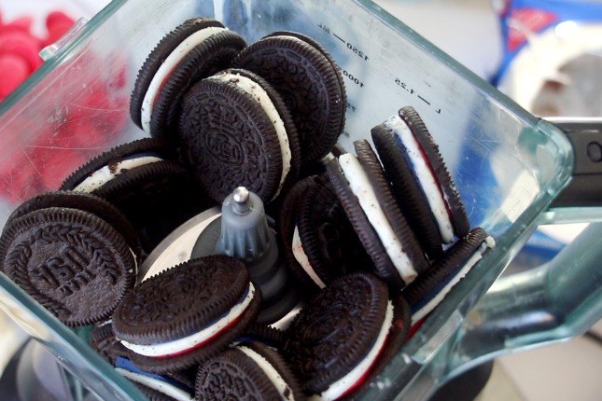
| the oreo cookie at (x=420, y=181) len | 4.2 cm |
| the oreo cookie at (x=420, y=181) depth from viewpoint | 35.4 cm |
